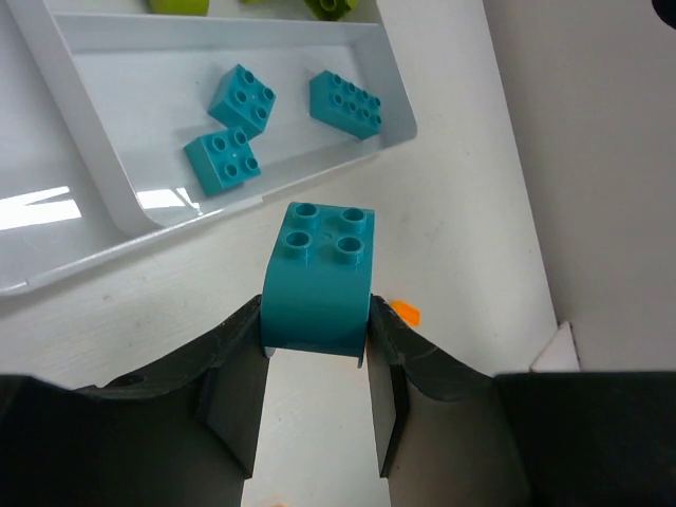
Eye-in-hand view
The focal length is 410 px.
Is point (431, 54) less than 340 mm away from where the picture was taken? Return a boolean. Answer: False
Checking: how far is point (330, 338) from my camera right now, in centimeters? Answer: Approx. 12.8 cm.
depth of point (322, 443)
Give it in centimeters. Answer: Approx. 29.2 cm.
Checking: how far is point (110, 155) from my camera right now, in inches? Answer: Approx. 7.1 in.
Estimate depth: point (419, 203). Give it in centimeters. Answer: Approx. 42.2 cm.
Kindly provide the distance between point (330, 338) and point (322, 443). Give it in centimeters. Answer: Approx. 19.6 cm.
